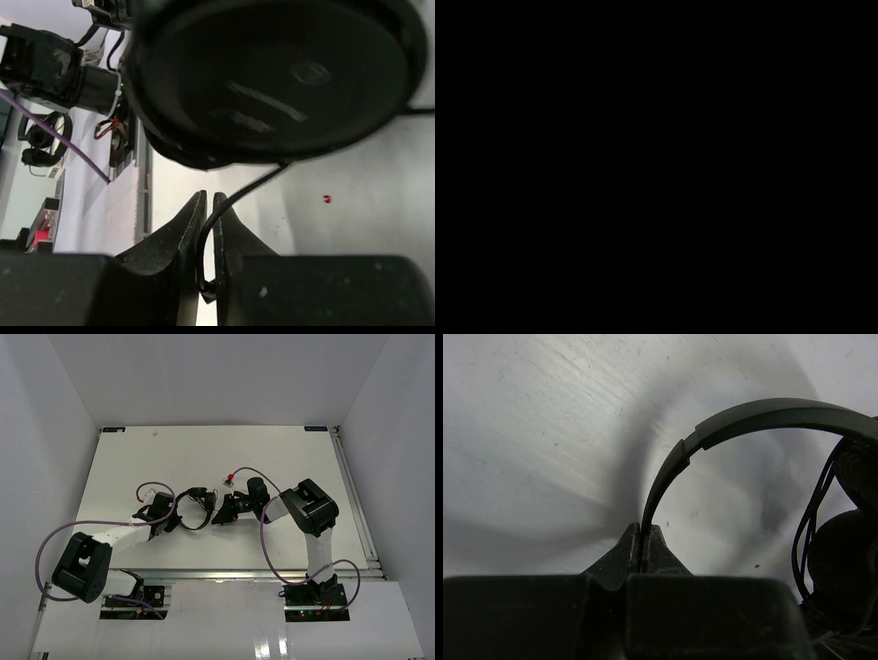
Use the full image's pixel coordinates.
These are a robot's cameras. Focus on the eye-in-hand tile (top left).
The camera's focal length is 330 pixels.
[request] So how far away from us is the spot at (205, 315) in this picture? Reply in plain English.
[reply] Around 10.5 centimetres.
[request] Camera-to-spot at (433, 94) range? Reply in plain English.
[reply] 11.4 centimetres from the camera.
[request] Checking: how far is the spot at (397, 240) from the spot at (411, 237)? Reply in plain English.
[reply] It's about 0.5 centimetres.
